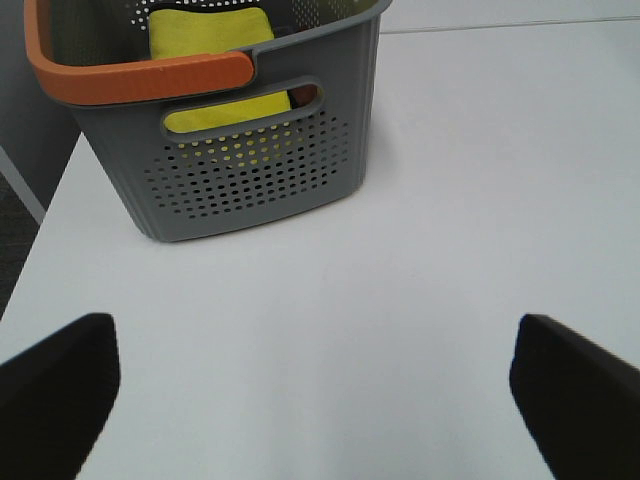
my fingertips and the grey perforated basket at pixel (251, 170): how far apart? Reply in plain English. Distance from the fingertips to the grey perforated basket at pixel (251, 170): 30.2cm.
